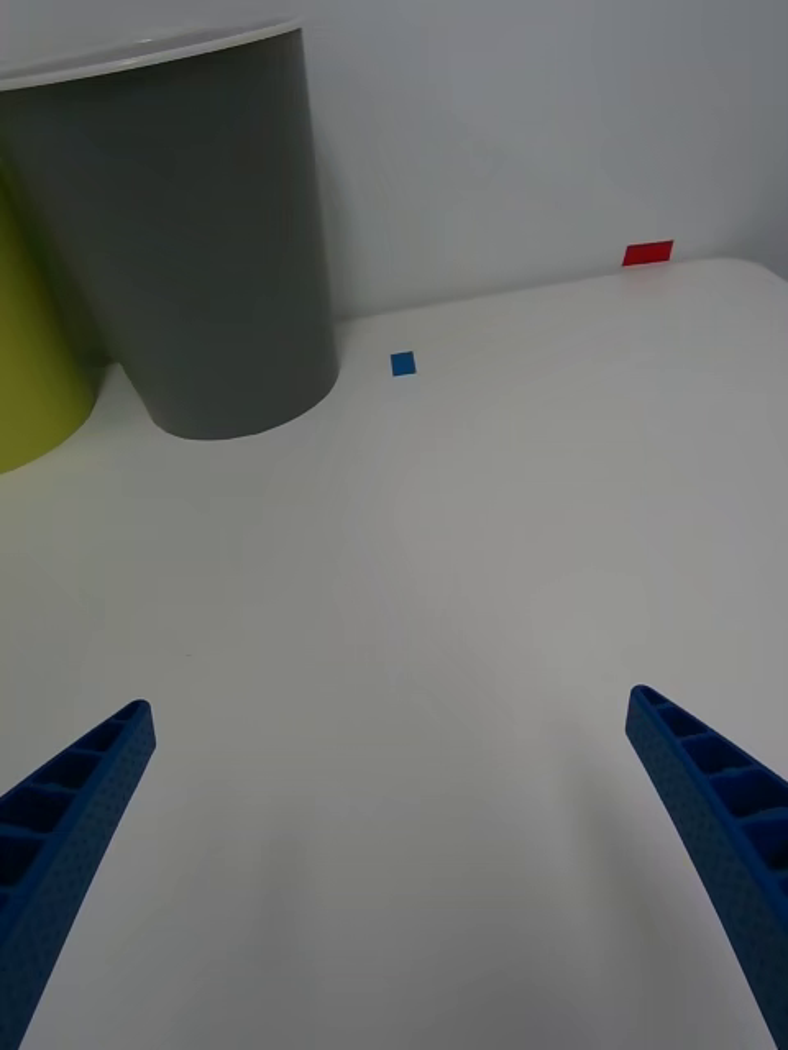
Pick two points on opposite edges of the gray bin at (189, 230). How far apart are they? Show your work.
Real size ≈ 29.4 cm
Edges: (145, 42), (189, 438)
Size in the image = √((189 − 145)² + (438 − 42)²) = 398 px
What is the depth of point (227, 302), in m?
0.425
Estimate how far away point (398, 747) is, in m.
0.281
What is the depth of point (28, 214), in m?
0.486
